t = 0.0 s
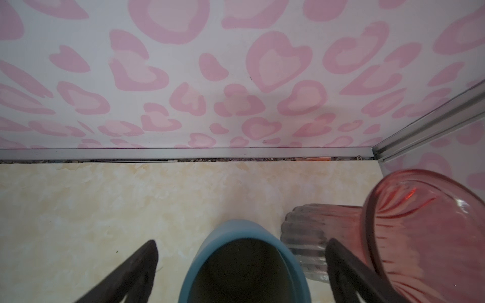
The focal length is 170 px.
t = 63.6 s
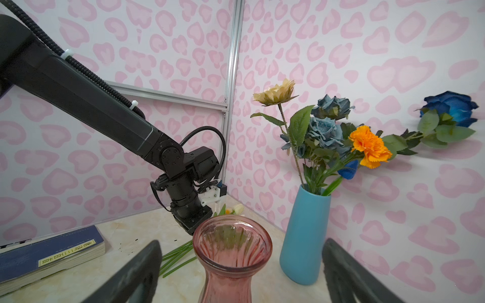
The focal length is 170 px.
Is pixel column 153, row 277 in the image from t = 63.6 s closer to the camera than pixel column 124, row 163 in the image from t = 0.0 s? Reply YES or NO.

YES

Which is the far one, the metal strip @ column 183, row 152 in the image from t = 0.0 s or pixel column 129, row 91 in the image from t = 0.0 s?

metal strip @ column 183, row 152 in the image from t = 0.0 s

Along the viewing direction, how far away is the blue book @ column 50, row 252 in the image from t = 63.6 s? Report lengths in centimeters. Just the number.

38.7

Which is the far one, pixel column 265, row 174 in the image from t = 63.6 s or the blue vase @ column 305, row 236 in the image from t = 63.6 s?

pixel column 265, row 174 in the image from t = 63.6 s

